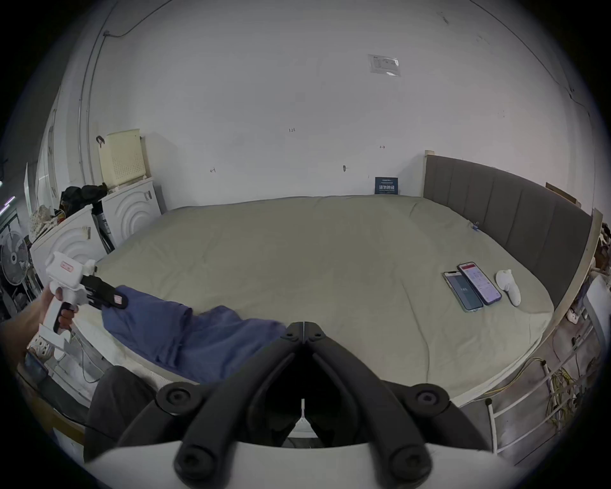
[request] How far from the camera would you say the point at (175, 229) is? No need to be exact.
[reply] Depth: 84 cm.
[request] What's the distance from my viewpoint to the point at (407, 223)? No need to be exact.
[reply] About 69 cm from the camera.
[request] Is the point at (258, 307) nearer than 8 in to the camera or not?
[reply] Nope.
